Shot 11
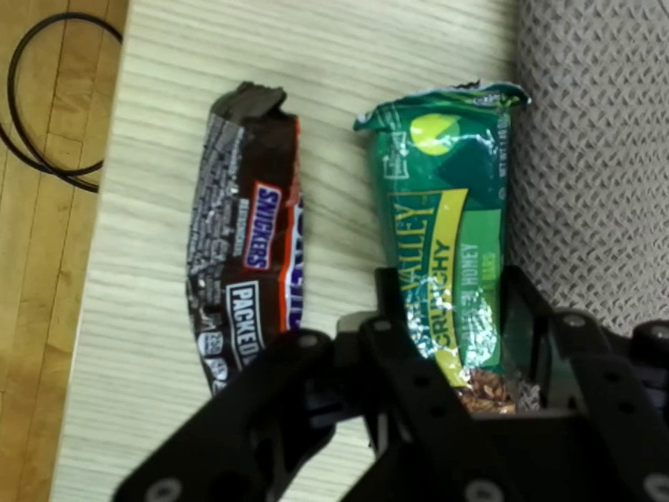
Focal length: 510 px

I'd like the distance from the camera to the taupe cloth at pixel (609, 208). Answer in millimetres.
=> 162
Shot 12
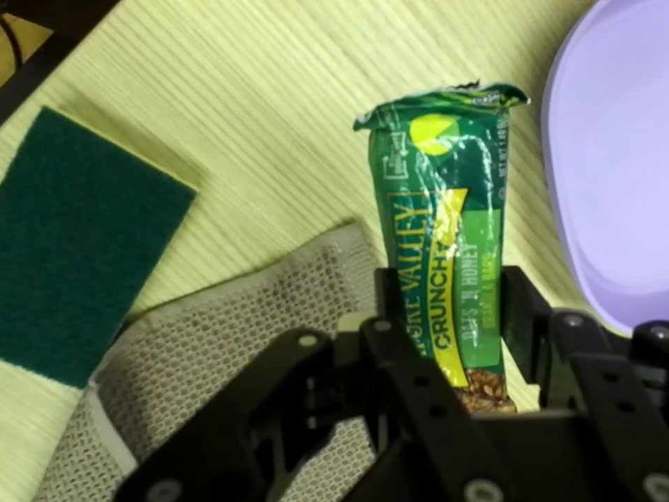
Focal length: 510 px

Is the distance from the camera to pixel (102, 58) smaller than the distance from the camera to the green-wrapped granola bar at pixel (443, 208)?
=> No.
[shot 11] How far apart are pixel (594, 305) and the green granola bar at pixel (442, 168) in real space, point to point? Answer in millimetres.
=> 74
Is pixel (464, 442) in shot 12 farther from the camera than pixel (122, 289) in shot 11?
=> No.
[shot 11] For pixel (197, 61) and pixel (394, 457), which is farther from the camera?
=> pixel (197, 61)
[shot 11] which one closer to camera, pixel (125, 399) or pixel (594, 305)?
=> pixel (594, 305)
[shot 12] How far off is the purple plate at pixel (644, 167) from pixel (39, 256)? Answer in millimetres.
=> 300
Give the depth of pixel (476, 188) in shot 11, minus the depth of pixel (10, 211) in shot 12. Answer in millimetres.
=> -74
